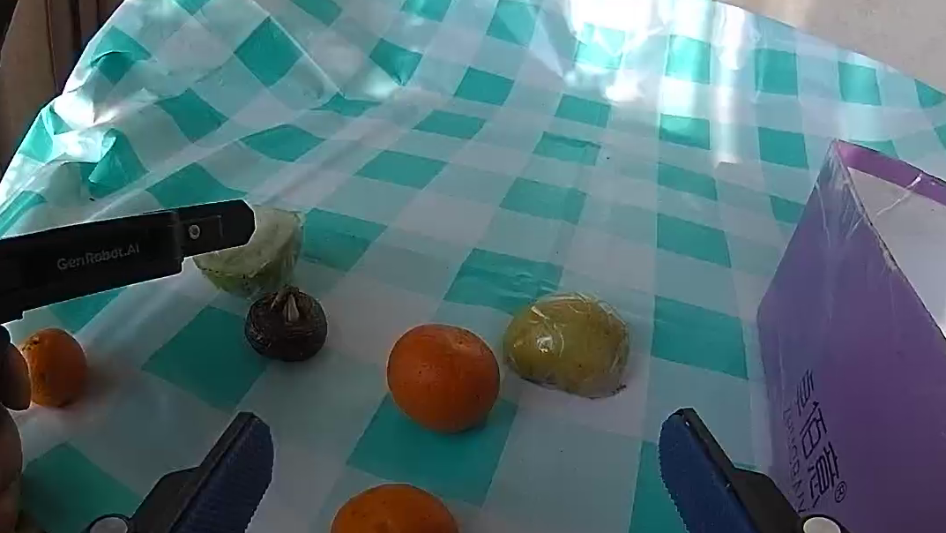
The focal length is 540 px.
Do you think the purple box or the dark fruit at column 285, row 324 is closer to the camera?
the purple box
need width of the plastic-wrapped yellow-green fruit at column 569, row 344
2.2 inches
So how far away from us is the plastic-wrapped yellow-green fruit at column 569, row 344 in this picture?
9.3 inches
